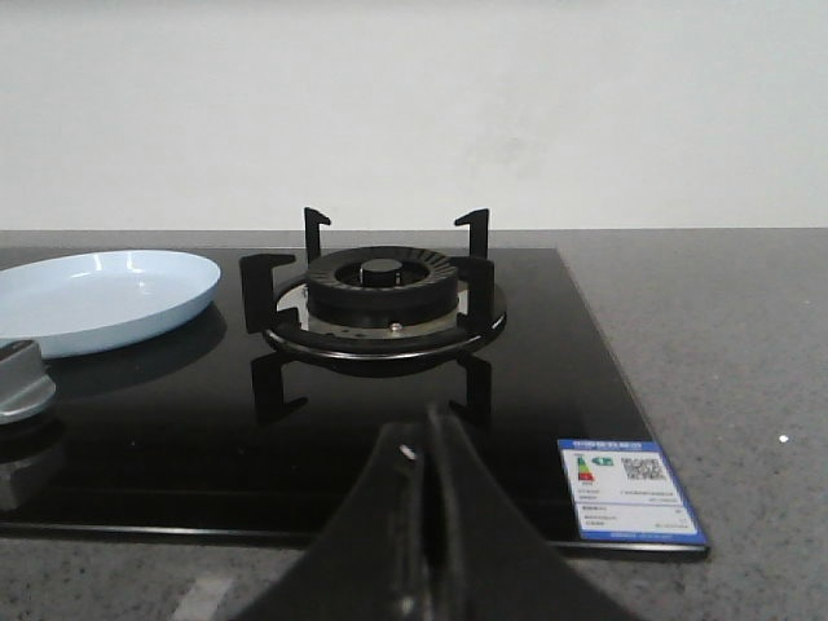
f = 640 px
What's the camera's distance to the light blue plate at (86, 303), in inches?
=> 19.4
